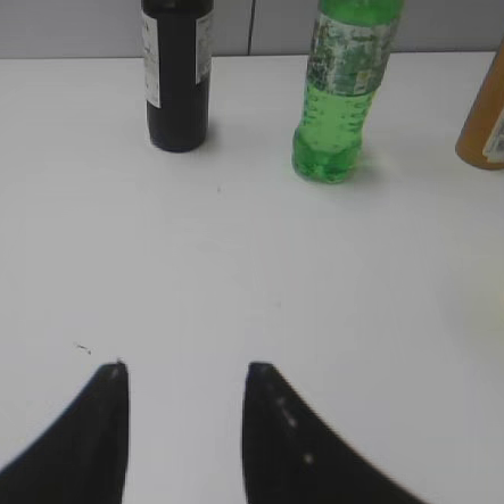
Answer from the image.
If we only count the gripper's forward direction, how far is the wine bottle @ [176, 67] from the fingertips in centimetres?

around 39.7 centimeters

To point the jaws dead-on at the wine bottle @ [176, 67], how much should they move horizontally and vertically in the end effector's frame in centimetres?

left 0.3 centimeters, up 5.7 centimeters

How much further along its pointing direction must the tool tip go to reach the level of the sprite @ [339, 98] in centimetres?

around 34.8 centimeters

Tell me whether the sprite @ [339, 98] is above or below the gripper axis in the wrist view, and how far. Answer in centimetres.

up 3.6 centimeters

